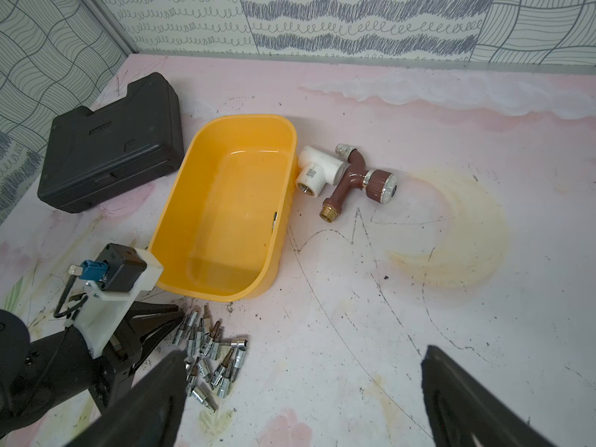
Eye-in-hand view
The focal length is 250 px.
The scene depth at the spot at (74,373) is 0.226 meters.
From the lens, the spot at (419,379) is about 0.259 meters away.
In the comparison between the spot at (429,108) and the spot at (348,56), the closer to the camera is the spot at (429,108).
A string stretched from the spot at (74,373) to the spot at (348,56) would measure 0.577 meters.
The distance between the lens and the spot at (171,111) is 0.453 meters.
